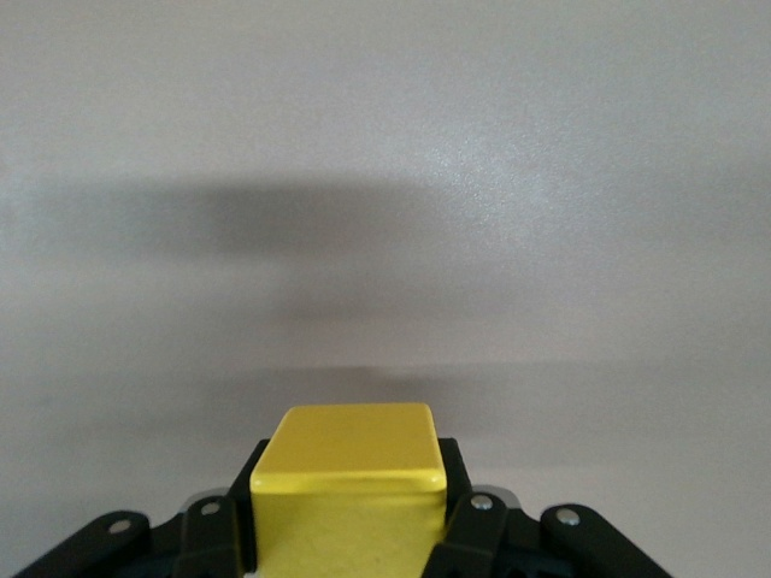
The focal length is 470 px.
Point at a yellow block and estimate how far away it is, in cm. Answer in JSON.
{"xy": [349, 481], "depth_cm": 11.8}
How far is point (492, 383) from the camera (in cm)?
20.5
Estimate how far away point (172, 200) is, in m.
0.187
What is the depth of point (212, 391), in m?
0.203
